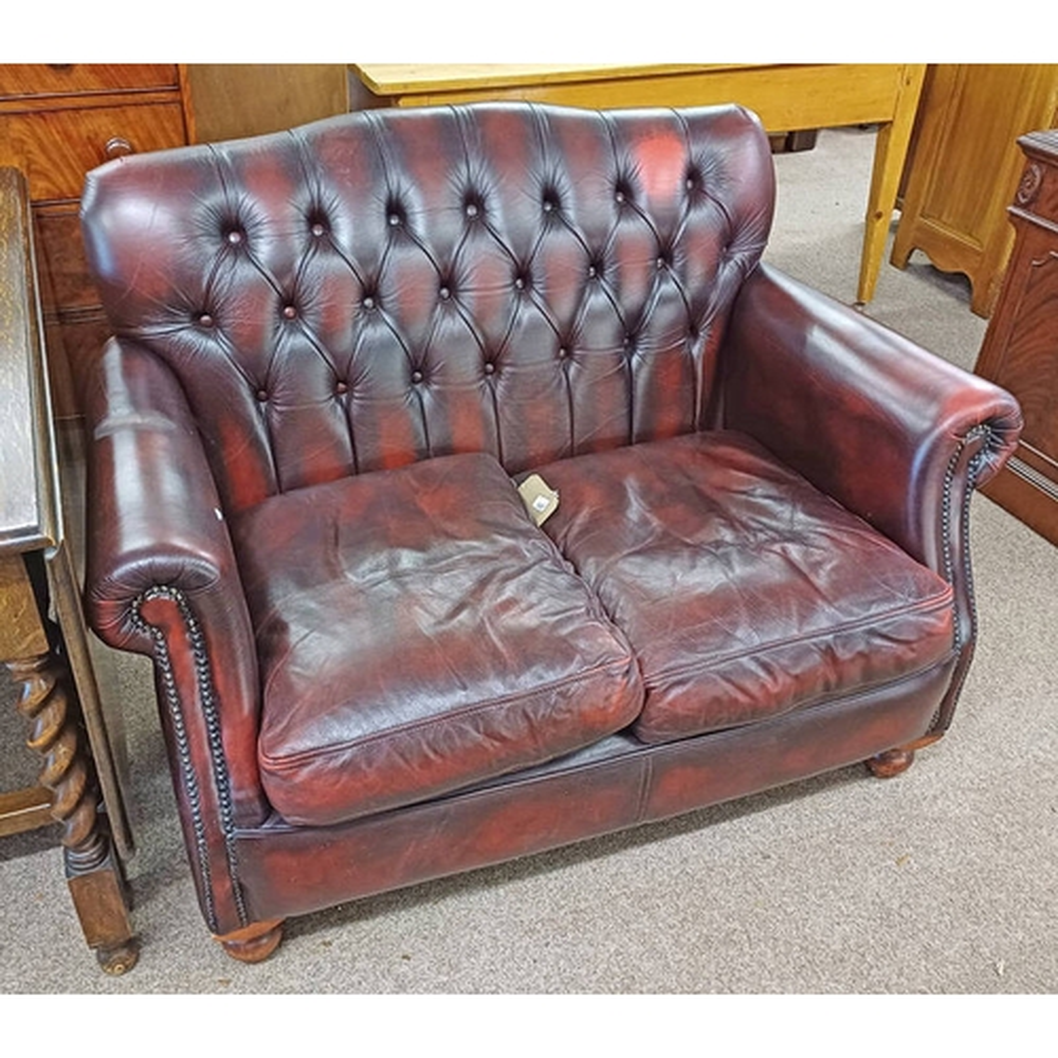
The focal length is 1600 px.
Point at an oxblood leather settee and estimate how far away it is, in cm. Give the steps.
Position in the image: (420, 536)
Edges: (89, 460), (965, 530)
Apparent span = √((965 − 89)² + (530 − 460)²) = 879 px
True span ≈ 127.2 cm
Distance = focal length × true span / apparent span = 1600 × 127.2 / 879 = 231.5 cm
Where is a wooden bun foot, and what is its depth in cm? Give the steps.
Position in the image: (252, 940)
Edges: (225, 951), (282, 932)
Apparent span = √((282 − 225)² + (951 − 932)²) = 60 px
True span ≈ 8.2 cm
Distance = focal length × true span / apparent span = 1600 × 8.2 / 60 = 218.7 cm
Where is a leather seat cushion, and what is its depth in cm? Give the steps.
Position in the image: (739, 580)
Edges: (540, 470), (929, 665)
Apparent span = √((929 − 540)² + (665 − 470)²) = 435 px
True span ≈ 61.4 cm
Distance = focal length × true span / apparent span = 1600 × 61.4 / 435 = 225.8 cm
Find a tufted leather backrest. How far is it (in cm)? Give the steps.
Position in the image: (432, 282)
Edges: (108, 307), (762, 244)
Apparent span = √((762 − 108)² + (307 − 244)²) = 657 px
True span ≈ 100.3 cm
Distance = focal length × true span / apparent span = 1600 × 100.3 / 657 = 244.3 cm
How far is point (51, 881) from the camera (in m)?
2.307
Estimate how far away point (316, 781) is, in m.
2.009
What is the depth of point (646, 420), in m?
2.632
